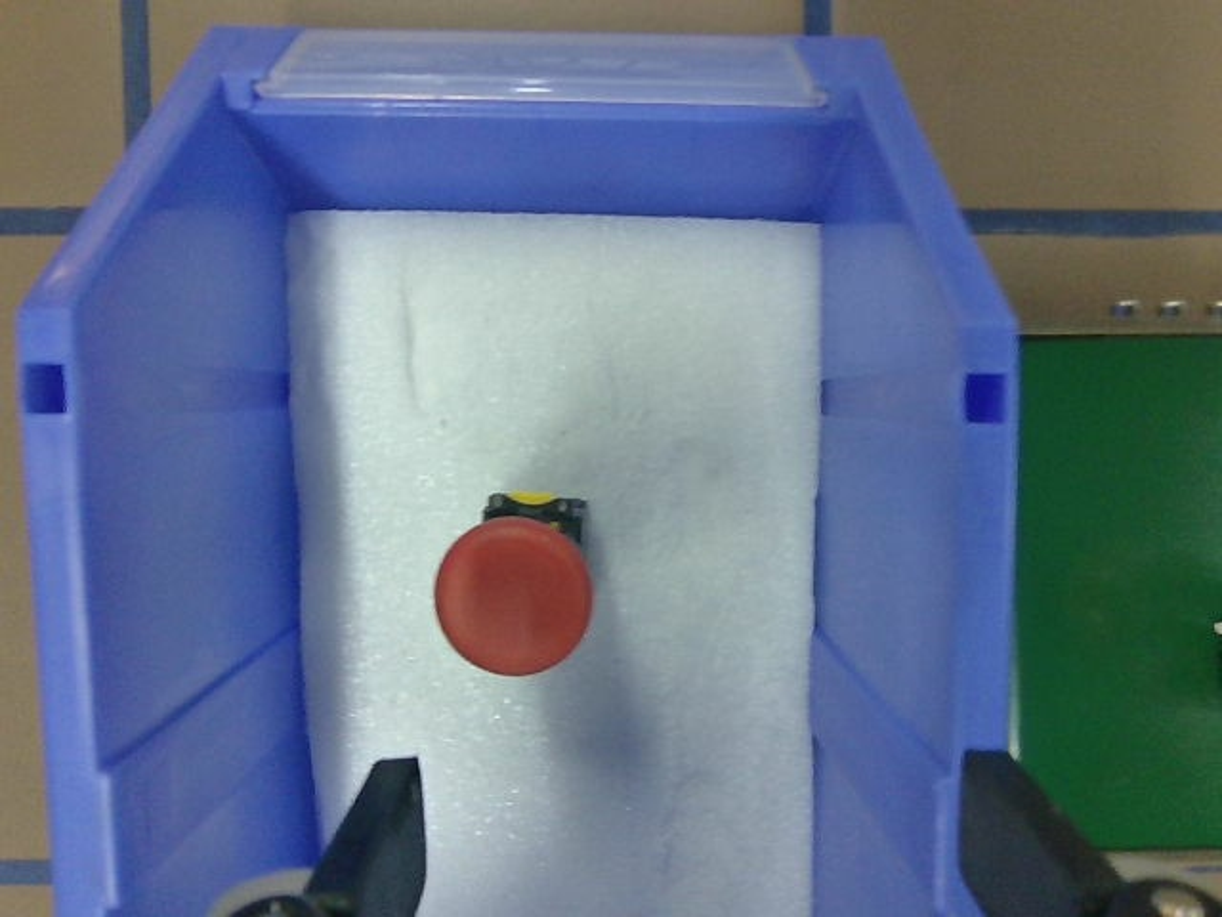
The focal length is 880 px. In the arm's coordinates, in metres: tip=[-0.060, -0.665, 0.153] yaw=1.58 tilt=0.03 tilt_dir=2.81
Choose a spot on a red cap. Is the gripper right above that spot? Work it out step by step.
Red cap: at (516, 593)
Spot straight below the gripper: (651, 613)
Error right in the picture ~ -0.035 m
Error up in the picture ~ 0.023 m
Picture right, in the arm's axes = (cos(yaw), sin(yaw)) = (cos(1.58), sin(1.58)) = (-0.009, 1.000)
Picture up, in the arm's axes = (-sin(yaw), cos(yaw)) = (-1.000, -0.009)
Move = error right * picture right + error up * picture up = -0.035 * (-0.009, 1.000) + 0.023 * (-1.000, -0.009) = (-0.023, -0.035) m
Goal = tip + move = (-0.060, -0.665) + (-0.023, -0.035) = (-0.083, -0.700) m
Length of the move = sqrt((-0.023)**2 + (-0.035)**2) = 0.042 m
Lined up (within 0.02 m)? 0.042 >= 0.02, so no
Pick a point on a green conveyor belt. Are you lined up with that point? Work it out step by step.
Green conveyor belt: at (1117, 682)
Spot straight below the gripper: (651, 613)
Error right in the picture ~ 0.132 m
Error up in the picture ~ -0.014 m
Picture right, in the arm's axes = (cos(yaw), sin(yaw)) = (cos(1.58), sin(1.58)) = (-0.009, 1.000)
Picture up, in the arm's axes = (-sin(yaw), cos(yaw)) = (-1.000, -0.009)
Move = error right * picture right + error up * picture up = 0.132 * (-0.009, 1.000) + (-0.014) * (-1.000, -0.009) = (0.013, 0.132) m
Goal = tip + move = (-0.060, -0.665) + (0.013, 0.132) = (-0.047, -0.533) m
Length of the move = sqrt(0.013**2 + 0.132**2) = 0.133 m
Lined up (within 0.02 m)? 0.133 >= 0.02, so no
